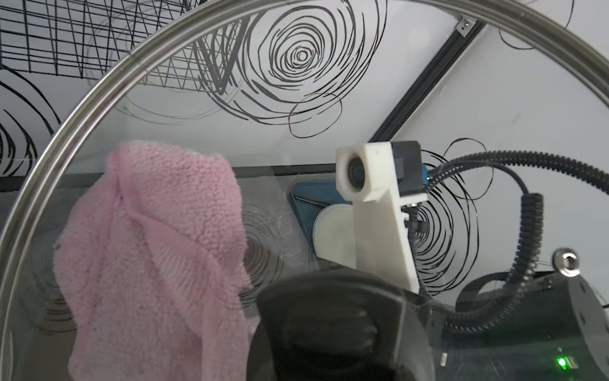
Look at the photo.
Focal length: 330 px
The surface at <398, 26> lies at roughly 57.3 centimetres from the camera.
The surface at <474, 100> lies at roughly 63.6 centimetres from the camera.
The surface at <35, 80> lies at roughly 43.3 centimetres from the camera.
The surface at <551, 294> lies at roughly 16.9 centimetres from the camera.
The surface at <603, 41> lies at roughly 46.7 centimetres from the camera.
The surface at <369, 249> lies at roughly 20.6 centimetres from the camera.
